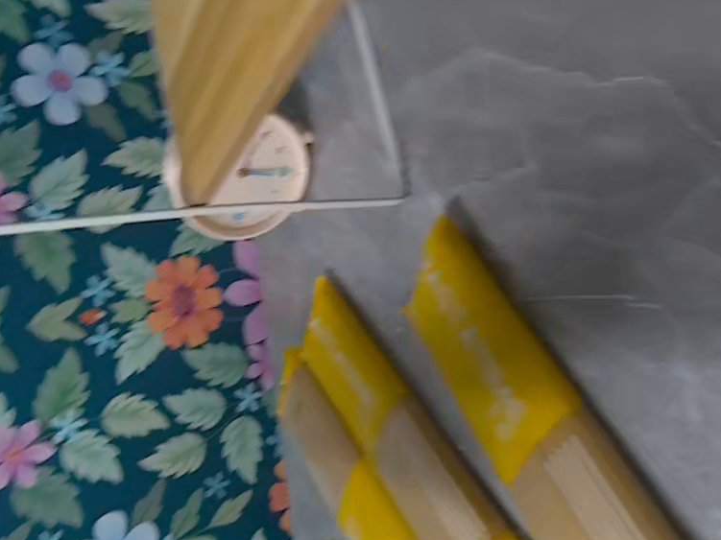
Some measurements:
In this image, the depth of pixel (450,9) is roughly 42.0 centimeters.
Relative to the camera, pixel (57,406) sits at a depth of 76.3 centimeters.
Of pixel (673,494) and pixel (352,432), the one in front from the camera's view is pixel (673,494).
